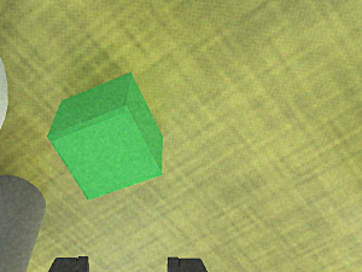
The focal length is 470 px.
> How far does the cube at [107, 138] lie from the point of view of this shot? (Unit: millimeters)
Close to 127 millimetres.
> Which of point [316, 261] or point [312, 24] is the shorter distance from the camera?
Pretty sure it's point [312, 24].
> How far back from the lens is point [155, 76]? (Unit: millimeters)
144 millimetres from the camera.
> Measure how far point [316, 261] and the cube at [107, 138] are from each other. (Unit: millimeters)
Roughly 105 millimetres.
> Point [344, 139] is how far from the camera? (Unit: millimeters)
Its depth is about 158 millimetres.
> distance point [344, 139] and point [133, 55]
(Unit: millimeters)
Roughly 73 millimetres.
